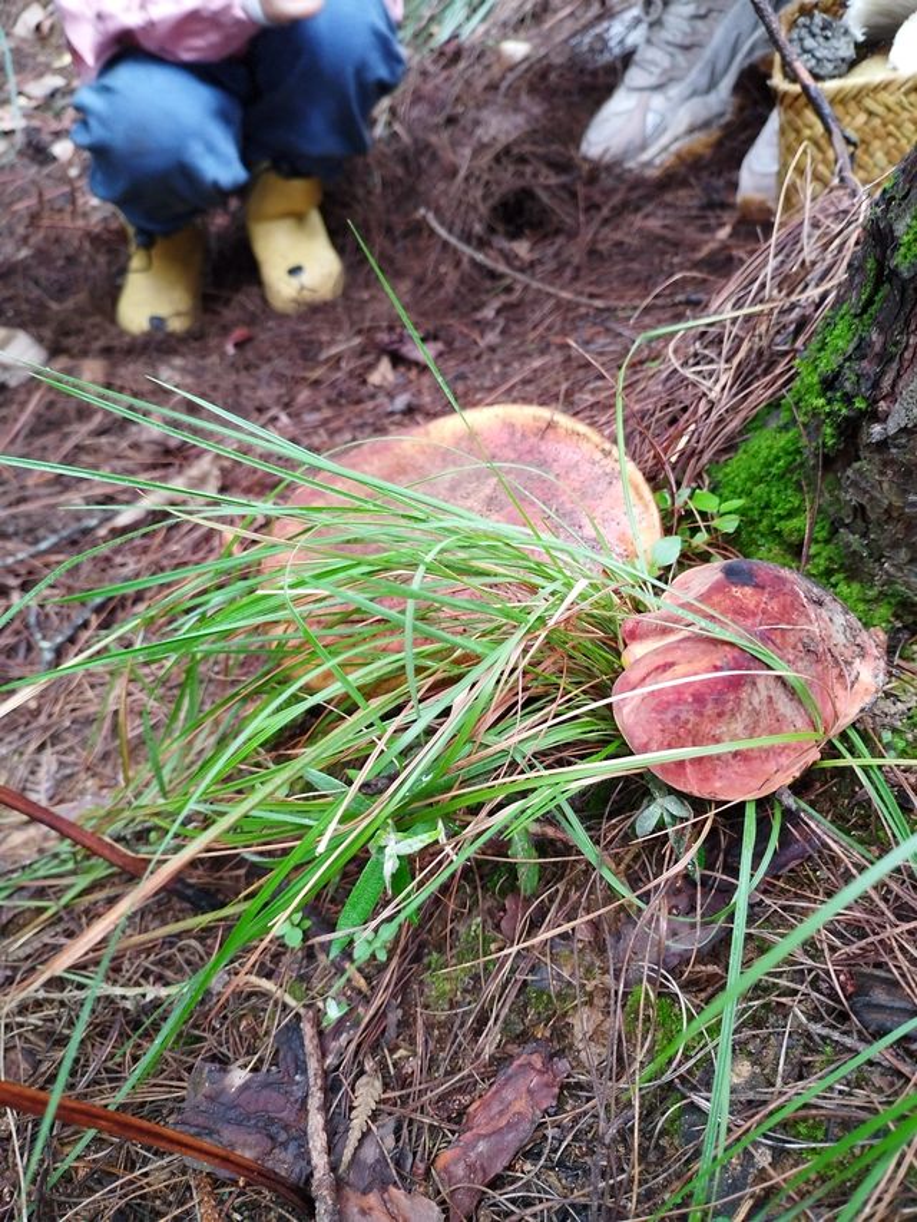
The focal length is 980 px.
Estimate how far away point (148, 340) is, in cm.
94.2
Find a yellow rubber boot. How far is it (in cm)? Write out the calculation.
Pixel: (293, 242)
Edges: (271, 171), (308, 305)
Size in the image = sqrt((308 - 271)**2 + (305 - 171)**2) = 139 px
Physical size ~ 13.6 cm
Depth = focal length * physical size / size in the image = 980 * 13.6 / 139 = 95.9 cm
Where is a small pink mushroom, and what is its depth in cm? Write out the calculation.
Pixel: (740, 681)
Edges: (616, 718), (880, 632)
Size in the image = sqrt((880 - 616)**2 + (718 - 632)**2) = 278 px
Physical size ~ 12.3 cm
Depth = focal length * physical size / size in the image = 980 * 12.3 / 278 = 43.4 cm
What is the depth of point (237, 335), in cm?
93.9
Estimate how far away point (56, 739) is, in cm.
66.9
